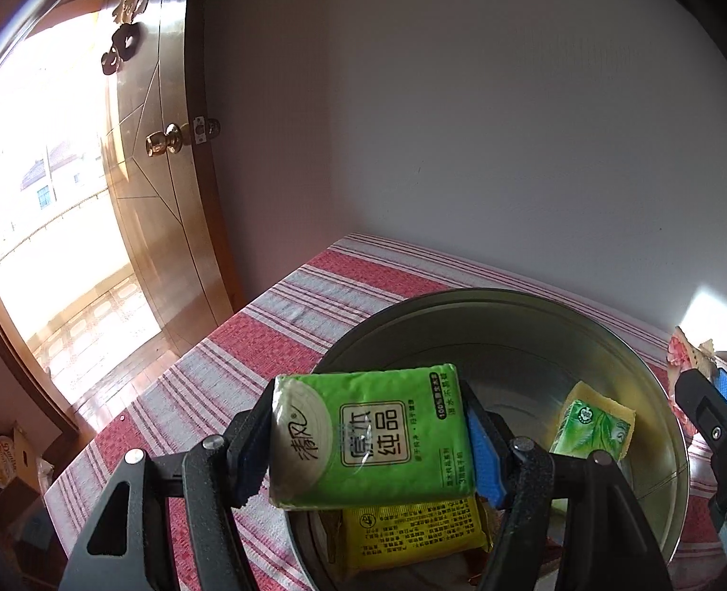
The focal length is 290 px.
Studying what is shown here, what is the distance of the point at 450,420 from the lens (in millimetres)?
88

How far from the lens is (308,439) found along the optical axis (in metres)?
0.086

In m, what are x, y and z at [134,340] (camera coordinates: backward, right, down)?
(-1.447, -1.478, 0.268)

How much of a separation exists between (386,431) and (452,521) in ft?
0.259

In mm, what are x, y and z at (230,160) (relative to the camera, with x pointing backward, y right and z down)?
(-586, -312, -321)

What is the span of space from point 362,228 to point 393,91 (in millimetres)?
245

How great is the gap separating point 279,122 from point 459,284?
1.439 feet

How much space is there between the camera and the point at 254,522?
137 mm

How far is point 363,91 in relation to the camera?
1.214 ft

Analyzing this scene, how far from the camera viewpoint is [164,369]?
1.232 metres

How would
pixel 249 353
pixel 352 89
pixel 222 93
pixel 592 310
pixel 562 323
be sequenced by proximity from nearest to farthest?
pixel 562 323, pixel 249 353, pixel 592 310, pixel 352 89, pixel 222 93

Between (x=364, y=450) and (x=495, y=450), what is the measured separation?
0.132 feet

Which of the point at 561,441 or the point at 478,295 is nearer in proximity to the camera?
the point at 561,441

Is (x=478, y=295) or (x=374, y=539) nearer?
(x=374, y=539)

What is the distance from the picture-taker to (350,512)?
0.113 metres

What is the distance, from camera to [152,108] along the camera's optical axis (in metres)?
0.416

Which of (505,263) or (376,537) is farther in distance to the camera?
(505,263)

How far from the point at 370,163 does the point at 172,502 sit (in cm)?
49.0

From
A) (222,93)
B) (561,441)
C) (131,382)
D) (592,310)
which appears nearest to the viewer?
(561,441)

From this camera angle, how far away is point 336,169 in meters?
0.472

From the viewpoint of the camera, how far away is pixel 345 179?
0.474 metres

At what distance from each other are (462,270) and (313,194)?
12.20 inches

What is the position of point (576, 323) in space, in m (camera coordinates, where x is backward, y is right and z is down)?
(-0.198, 0.178, 0.021)
